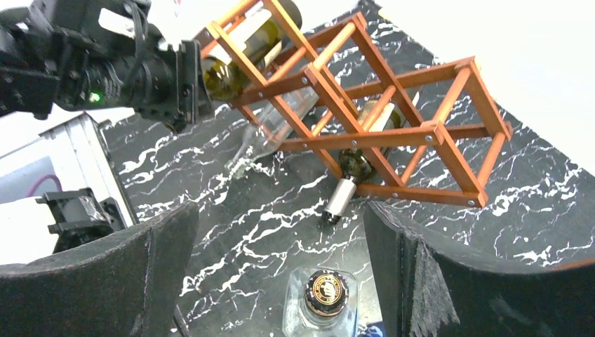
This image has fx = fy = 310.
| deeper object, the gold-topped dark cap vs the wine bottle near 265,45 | The wine bottle. |
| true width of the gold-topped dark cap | 1 in. |
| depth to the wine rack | 12 in. |
